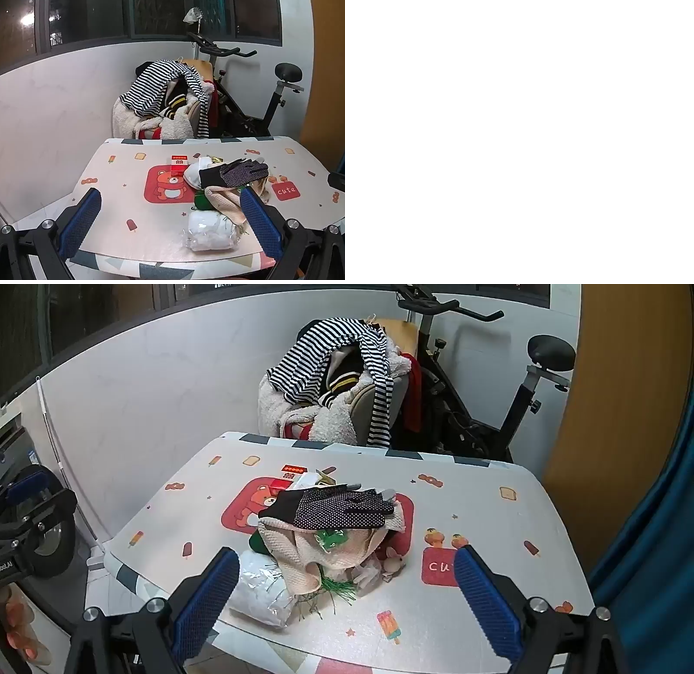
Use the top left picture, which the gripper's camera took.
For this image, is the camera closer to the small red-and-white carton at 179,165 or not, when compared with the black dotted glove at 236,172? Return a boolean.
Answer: false
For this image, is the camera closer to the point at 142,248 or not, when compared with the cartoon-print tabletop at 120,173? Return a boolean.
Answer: true
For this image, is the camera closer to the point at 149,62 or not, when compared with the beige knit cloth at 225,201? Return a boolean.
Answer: false
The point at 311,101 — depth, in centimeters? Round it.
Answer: 59 centimeters
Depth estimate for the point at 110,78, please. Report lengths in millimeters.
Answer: 1093 millimeters
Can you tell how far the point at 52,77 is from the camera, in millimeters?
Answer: 802 millimeters
